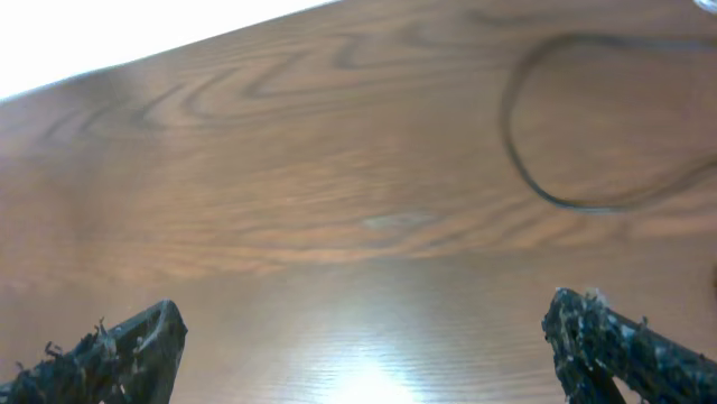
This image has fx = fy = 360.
1. Guess how far the spot at pixel (295, 19) is from the lens.
A. 25.3 centimetres
B. 12.7 centimetres
C. 50.5 centimetres
D. 6.3 centimetres
C
2. Relative to the camera, is the spot at pixel (679, 360) nearer than the spot at pixel (78, 248)?
A. Yes
B. No
A
3. How much greater is the camera distance to the spot at pixel (113, 108) than to the spot at pixel (140, 339)?
A. 34.9 centimetres
B. 50.0 centimetres
B
4. From the viewpoint of this shot, is the spot at pixel (617, 93) under 20 centimetres away?
A. Yes
B. No
B
